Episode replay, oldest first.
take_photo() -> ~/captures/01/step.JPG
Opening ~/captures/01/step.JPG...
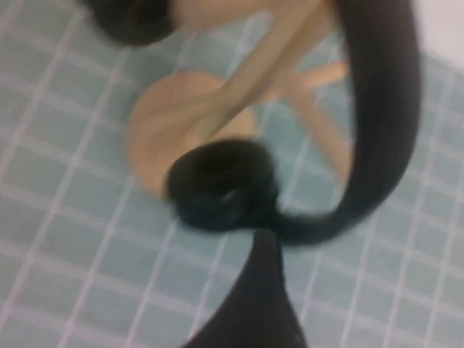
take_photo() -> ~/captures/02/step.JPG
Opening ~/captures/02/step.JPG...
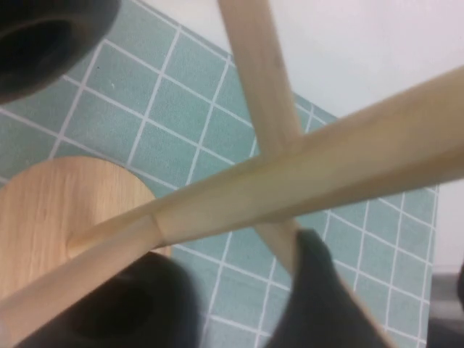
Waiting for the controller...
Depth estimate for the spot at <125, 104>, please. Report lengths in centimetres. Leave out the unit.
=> 33.7
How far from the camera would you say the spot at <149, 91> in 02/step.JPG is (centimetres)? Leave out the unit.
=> 35.1
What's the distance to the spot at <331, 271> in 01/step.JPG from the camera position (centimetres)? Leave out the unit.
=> 41.3
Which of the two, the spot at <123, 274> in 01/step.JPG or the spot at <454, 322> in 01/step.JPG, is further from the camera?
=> spot at <454, 322> in 01/step.JPG
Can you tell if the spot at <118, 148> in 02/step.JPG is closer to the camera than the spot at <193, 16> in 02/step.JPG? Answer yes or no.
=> Yes
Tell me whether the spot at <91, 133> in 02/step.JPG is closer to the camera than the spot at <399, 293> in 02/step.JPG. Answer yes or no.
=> Yes
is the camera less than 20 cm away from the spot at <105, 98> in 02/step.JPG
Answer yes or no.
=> No
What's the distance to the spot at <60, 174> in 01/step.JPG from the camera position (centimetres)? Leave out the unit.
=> 34.3
